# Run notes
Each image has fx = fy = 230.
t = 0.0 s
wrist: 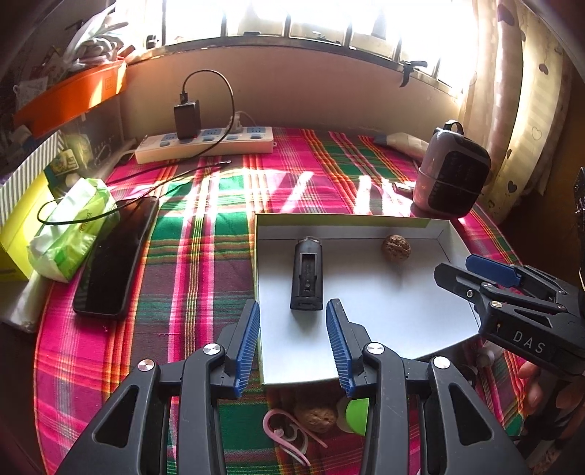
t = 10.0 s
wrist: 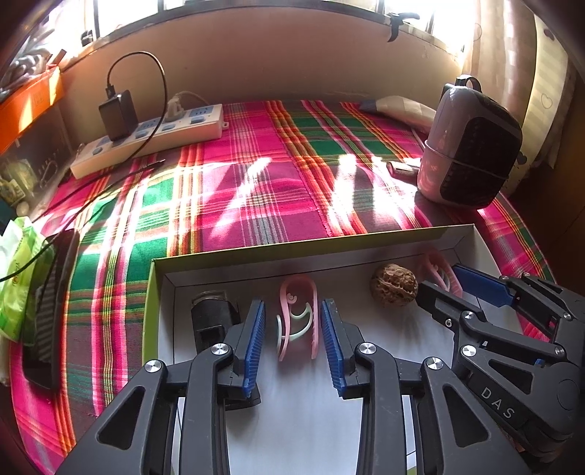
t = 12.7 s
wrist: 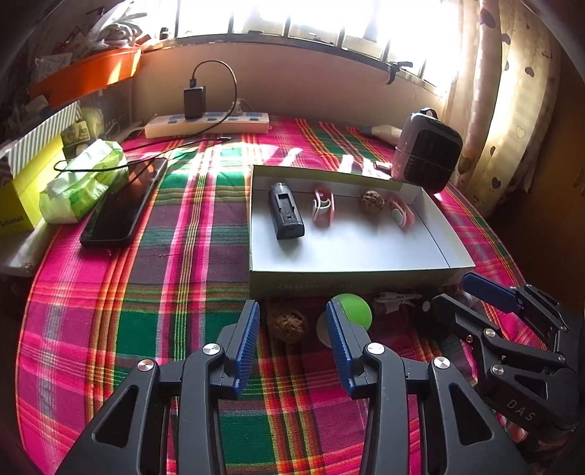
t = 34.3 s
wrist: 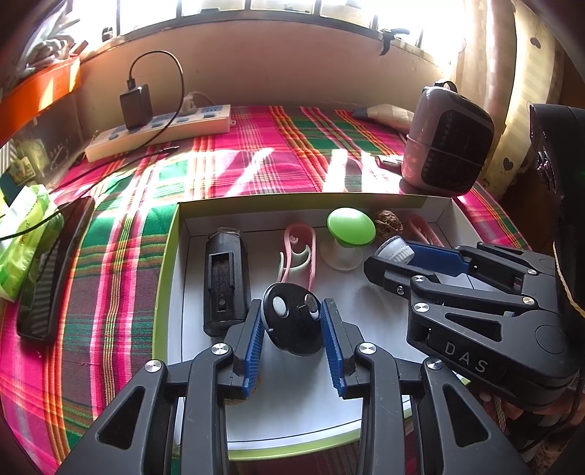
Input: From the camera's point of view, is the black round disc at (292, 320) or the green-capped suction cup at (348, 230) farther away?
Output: the green-capped suction cup
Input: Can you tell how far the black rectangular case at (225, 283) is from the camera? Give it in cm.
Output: ~11.8 centimetres
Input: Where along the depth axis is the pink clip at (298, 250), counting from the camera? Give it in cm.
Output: ~14.6 centimetres
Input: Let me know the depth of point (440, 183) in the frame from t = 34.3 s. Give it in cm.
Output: ~22.0 centimetres
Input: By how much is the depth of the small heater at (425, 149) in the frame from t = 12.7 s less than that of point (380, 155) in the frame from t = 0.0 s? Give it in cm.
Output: 13.7 centimetres
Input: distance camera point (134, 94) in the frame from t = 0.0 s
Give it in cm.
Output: ~32.6 centimetres
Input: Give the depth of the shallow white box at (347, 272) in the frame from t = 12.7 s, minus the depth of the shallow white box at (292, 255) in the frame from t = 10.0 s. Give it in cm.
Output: 2.4 centimetres
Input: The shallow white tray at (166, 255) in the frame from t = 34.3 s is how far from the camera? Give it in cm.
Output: ~11.0 centimetres
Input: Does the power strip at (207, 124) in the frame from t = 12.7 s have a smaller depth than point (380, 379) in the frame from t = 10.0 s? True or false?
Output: false
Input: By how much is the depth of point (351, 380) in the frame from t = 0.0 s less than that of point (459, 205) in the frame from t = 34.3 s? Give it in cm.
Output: 17.3 centimetres
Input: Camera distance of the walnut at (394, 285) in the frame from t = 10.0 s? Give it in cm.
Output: ~12.3 centimetres
